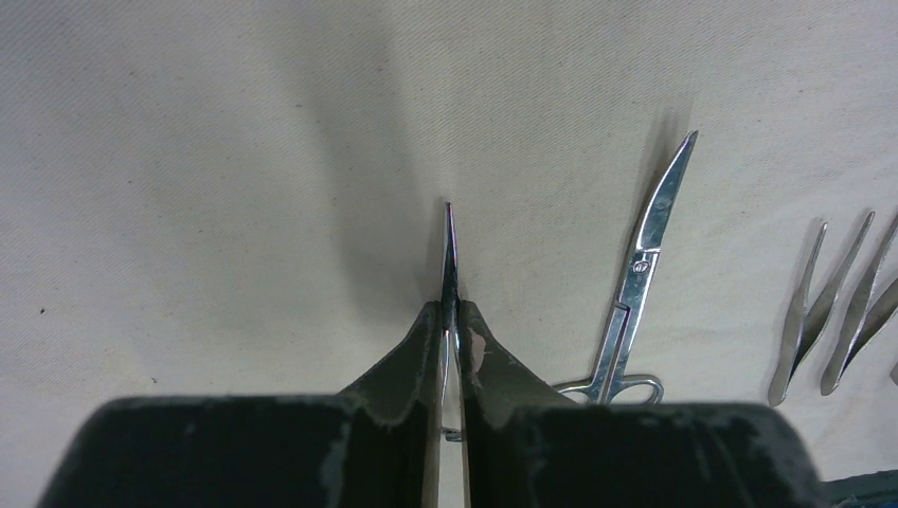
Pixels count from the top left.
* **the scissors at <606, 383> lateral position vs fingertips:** Right by 6.4 centimetres
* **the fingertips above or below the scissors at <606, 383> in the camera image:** Above
